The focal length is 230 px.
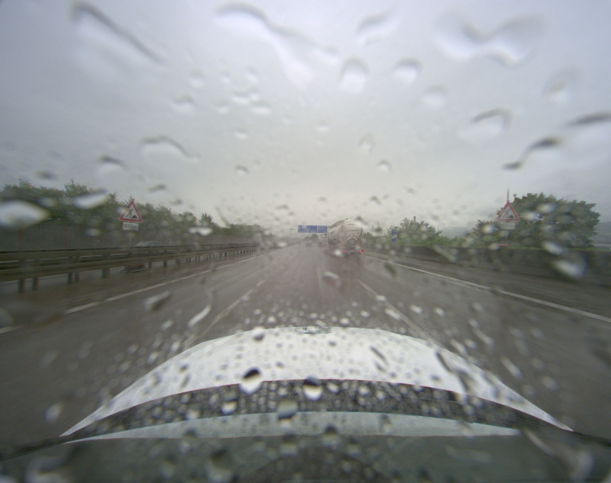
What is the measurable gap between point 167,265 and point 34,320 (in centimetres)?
709

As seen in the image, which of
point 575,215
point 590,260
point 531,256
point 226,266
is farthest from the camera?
point 575,215

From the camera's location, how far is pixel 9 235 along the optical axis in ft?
69.7

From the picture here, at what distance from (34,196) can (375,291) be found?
39893mm

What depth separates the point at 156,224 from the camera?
37.4ft

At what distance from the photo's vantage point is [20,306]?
5.50 m

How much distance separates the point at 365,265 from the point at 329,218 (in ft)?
17.9

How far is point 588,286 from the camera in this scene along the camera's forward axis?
7539 millimetres

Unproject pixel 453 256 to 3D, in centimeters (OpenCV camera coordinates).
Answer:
(977, 109, 1551)

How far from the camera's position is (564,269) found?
28.6 ft

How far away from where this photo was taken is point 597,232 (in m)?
17.3

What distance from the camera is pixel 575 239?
1686 cm

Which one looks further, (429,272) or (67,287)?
(429,272)

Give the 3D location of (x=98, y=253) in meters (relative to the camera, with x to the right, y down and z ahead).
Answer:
(-9.56, 0.61, 10.36)

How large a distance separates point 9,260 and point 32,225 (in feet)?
85.0

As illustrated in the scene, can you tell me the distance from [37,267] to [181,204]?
5.52 meters

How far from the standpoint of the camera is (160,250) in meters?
11.4

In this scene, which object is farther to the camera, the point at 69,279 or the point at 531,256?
the point at 531,256

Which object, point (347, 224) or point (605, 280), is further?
point (347, 224)

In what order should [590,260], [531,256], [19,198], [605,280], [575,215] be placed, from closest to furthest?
[605,280]
[590,260]
[531,256]
[575,215]
[19,198]

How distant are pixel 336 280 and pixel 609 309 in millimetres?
16656

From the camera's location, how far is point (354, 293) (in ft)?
68.5

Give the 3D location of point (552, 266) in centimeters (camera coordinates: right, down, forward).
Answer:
(977, 103, 920)
